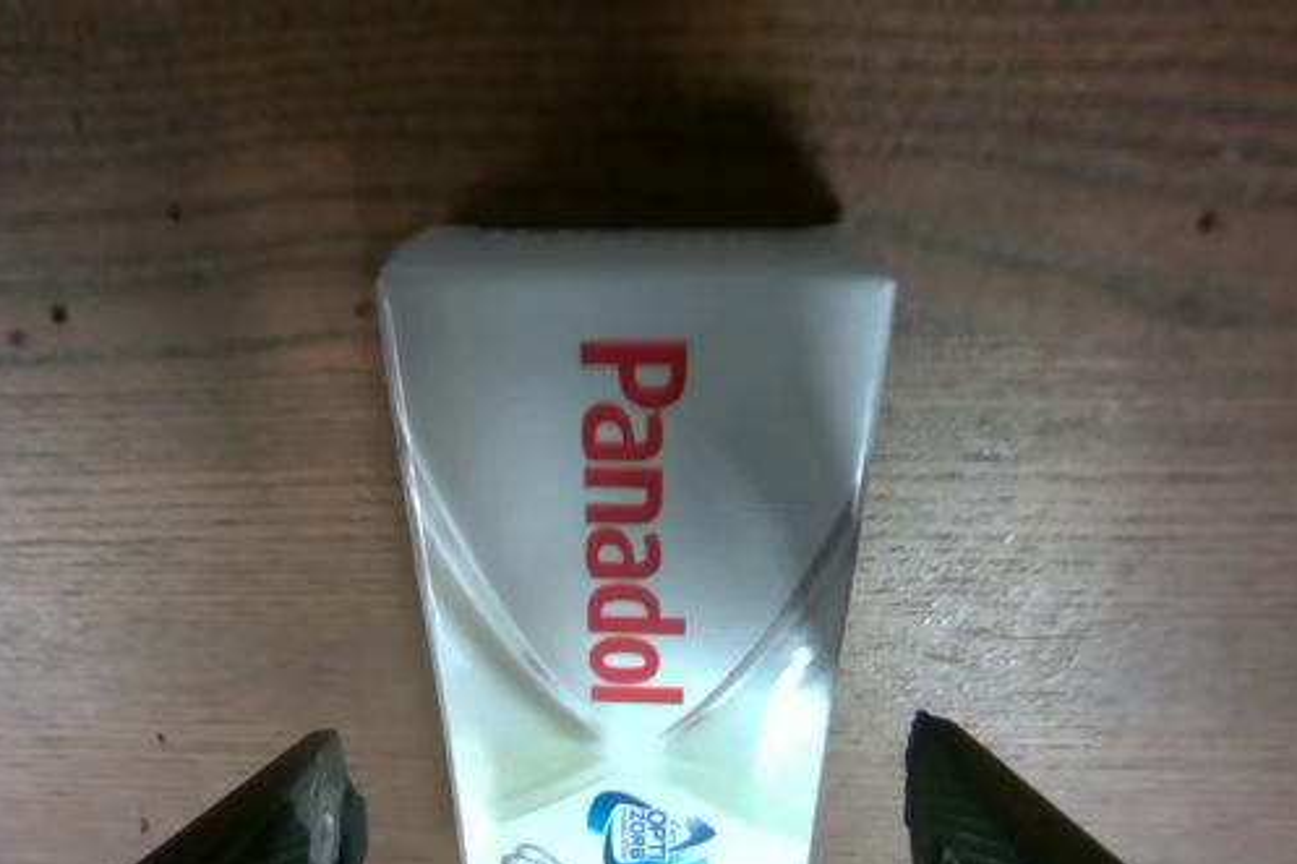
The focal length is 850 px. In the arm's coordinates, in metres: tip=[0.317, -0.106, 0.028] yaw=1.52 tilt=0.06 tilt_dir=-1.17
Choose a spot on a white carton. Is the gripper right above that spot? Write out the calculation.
White carton: pixel (638, 374)
Spot straight below the gripper: (597, 699)
Offset right in the picture ≈ 0.004 m
Offset up in the picture ≈ 0.042 m
Picture right, in the arm's axes = (cos(yaw), sin(yaw)) = (cos(1.52), sin(1.52)) = (0.051, 0.999)
Picture up, in the arm's axes = (-sin(yaw), cos(yaw)) = (-0.999, 0.051)
Move = offset right × picture right + offset up × picture up = 0.004 × (0.051, 0.999) + 0.042 × (-0.999, 0.051) = (-0.042, 0.006) m
New position = tip + move = (0.317, -0.106) + (-0.042, 0.006) = (0.275, -0.100) m
Distance to move = √((-0.042)² + 0.006²) = 0.042 m
Lined up (within 0.02 m)? 0.042 ≥ 0.02, so no
